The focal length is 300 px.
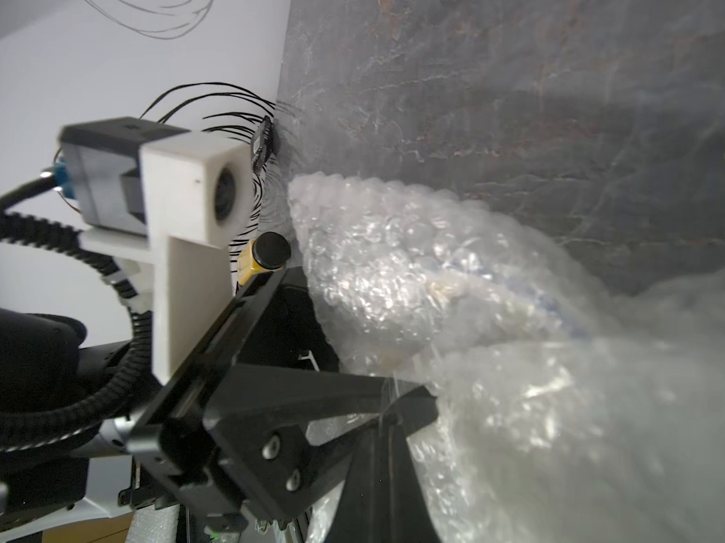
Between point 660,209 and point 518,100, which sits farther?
point 518,100

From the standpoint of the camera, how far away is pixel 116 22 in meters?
0.41

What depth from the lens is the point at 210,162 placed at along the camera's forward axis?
96mm

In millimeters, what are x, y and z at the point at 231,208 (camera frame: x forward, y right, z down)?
(113, -47, -21)

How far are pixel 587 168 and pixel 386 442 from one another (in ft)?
0.38

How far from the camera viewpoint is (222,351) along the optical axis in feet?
0.41

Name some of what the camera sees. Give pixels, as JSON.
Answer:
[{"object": "thin clear strip", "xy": [389, 392]}]

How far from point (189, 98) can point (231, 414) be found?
521 mm

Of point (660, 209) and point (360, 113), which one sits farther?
point (360, 113)

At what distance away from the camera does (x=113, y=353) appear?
0.490ft

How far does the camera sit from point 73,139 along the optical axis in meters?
0.10

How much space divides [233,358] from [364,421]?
0.06 meters

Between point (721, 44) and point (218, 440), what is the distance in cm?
19.1

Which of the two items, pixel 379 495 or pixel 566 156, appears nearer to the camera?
pixel 379 495

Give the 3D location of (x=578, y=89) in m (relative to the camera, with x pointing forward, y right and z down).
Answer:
(0.115, 0.086, -0.067)

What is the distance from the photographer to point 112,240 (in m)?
0.11

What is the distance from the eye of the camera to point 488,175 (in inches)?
5.86

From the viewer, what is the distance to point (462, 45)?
16.4cm
